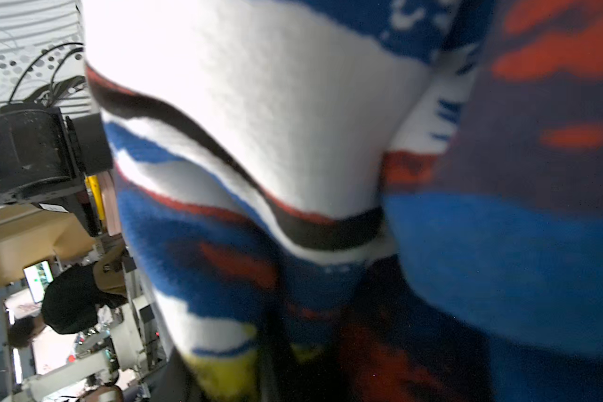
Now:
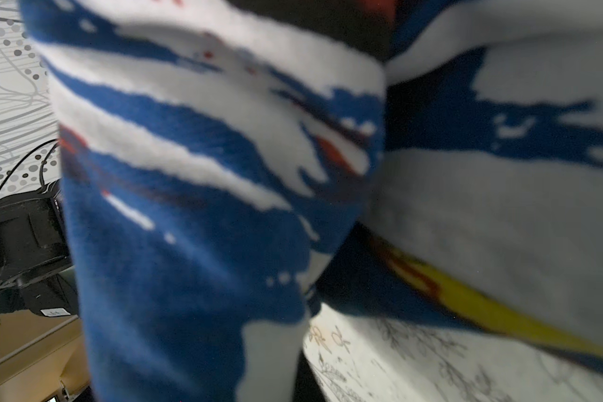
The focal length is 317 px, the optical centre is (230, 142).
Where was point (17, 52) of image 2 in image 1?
out of view
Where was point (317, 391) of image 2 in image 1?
moved
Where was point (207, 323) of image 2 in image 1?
moved
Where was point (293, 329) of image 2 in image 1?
moved
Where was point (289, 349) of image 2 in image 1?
moved
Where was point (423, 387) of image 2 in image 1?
out of view
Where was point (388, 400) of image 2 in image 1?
out of view
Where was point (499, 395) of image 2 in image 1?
out of view
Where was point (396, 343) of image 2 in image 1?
out of view
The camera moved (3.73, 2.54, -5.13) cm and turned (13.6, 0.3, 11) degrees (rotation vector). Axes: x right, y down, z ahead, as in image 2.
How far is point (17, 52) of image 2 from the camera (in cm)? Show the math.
Same point in image 1: out of view, so can't triangulate
Depth ≈ 57.2 cm
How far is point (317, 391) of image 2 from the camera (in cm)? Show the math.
Same point in image 1: it moved, so can't triangulate
Depth ≈ 6.4 cm
